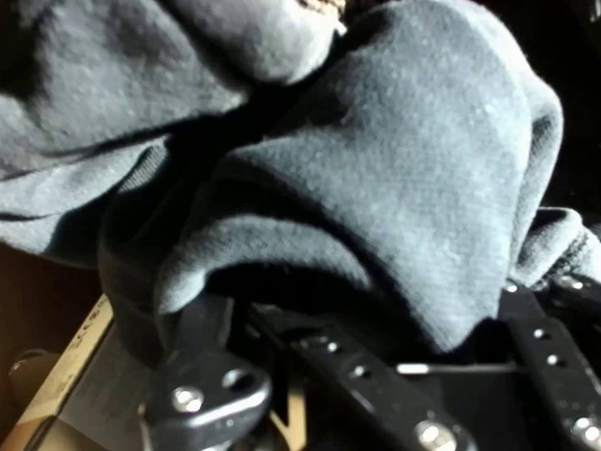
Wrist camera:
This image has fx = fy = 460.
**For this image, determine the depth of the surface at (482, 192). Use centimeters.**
~10.3 cm.

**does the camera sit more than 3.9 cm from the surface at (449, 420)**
Yep.

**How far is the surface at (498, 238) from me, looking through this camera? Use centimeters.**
~10.6 cm.

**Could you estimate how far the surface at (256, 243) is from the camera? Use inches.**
~4.0 in.

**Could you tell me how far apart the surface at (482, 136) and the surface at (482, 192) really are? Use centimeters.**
~1.3 cm.

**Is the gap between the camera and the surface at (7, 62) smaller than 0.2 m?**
Yep.

